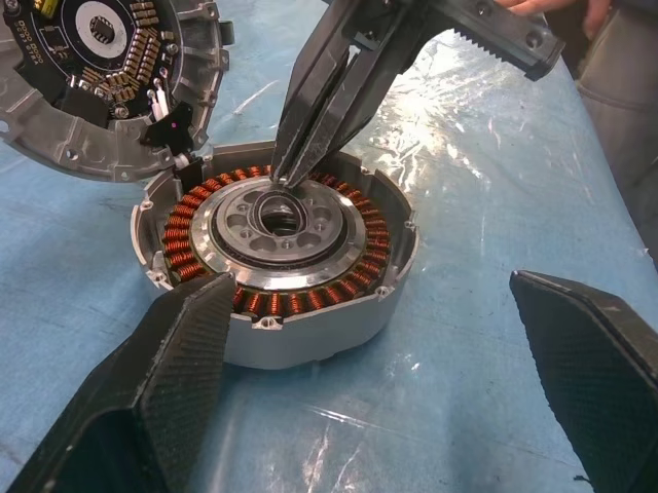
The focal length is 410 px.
Relative to the camera, pixel (298, 134) sits at a depth of 5 inches.
Relative to the camera, pixel (606, 477) sits at a depth of 3 inches.
The image puts pixel (318, 331) at a depth of 4 inches.
Relative to the camera, pixel (339, 89) sits at a depth of 5 inches.
The image puts pixel (505, 21) at a depth of 5 inches.
The camera's distance to pixel (596, 258) comes out to 7 inches.
From the viewpoint of this photo, pixel (428, 339) is 6 inches away.
Pixel (428, 339) and pixel (606, 477) are 3 inches apart.
